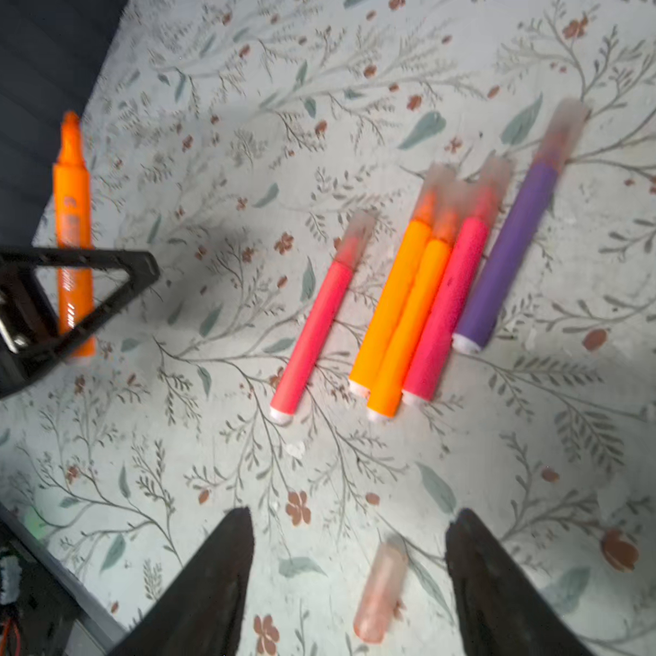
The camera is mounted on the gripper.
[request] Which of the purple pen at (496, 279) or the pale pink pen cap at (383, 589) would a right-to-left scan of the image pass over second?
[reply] the pale pink pen cap
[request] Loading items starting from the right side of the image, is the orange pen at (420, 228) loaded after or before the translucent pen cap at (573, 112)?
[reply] after
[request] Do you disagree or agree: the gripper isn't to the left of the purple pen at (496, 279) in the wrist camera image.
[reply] disagree
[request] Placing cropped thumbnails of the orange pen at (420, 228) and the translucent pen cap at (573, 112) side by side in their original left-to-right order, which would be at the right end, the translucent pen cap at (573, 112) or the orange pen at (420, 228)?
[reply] the translucent pen cap
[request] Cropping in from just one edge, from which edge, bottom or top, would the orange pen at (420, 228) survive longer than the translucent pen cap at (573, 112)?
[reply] top
